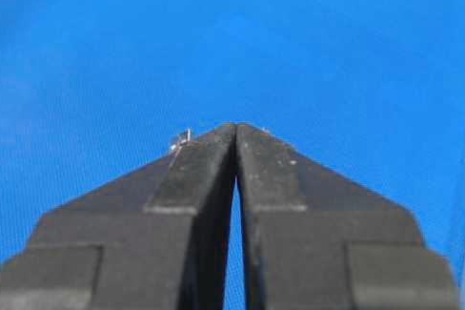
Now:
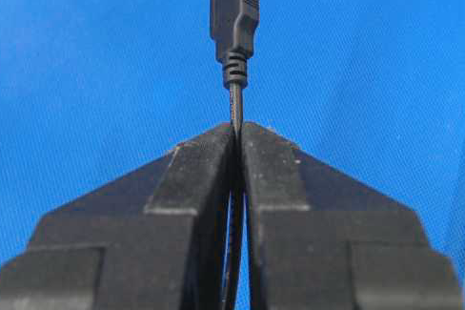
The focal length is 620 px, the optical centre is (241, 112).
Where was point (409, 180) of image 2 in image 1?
hidden
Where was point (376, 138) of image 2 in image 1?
hidden
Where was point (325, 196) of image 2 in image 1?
on the gripper
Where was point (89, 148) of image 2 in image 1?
hidden
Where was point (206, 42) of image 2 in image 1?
hidden
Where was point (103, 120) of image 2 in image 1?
hidden
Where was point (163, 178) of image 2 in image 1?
on the gripper
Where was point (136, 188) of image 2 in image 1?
on the gripper
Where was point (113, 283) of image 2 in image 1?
on the gripper
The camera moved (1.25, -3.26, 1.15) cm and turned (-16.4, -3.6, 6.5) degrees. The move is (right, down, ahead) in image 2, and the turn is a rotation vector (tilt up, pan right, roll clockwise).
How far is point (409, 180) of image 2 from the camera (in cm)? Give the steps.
In image 1: hidden, so can't triangulate
Depth by eye ≈ 24.9 cm
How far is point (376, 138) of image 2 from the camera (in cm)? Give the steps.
In image 1: hidden, so can't triangulate
Depth by eye ≈ 25.5 cm
